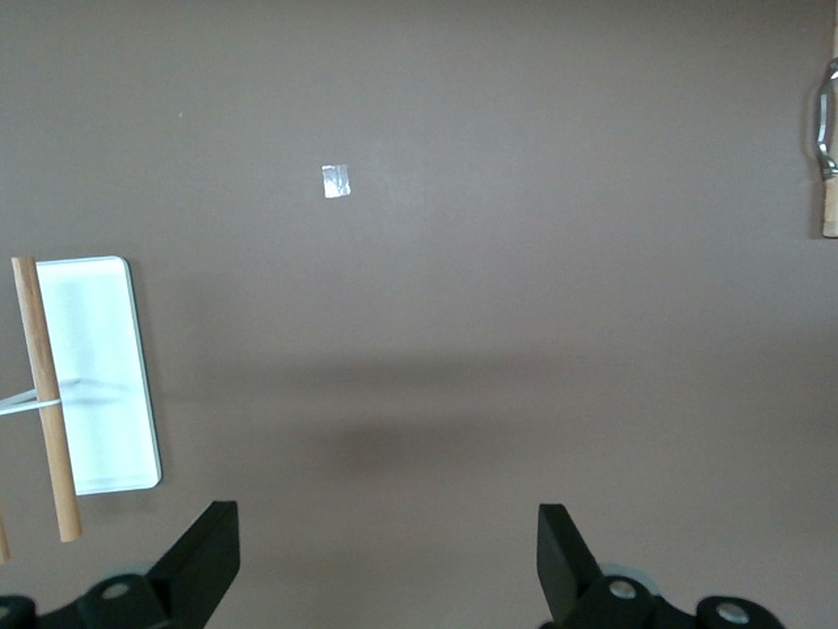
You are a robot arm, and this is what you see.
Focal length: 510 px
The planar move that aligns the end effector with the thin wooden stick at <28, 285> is 305 mm left and 69 mm up.
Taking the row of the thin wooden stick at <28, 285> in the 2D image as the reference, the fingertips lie below it.
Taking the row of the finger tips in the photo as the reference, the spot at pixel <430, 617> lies below it.
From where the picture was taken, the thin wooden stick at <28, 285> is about 400 mm away.
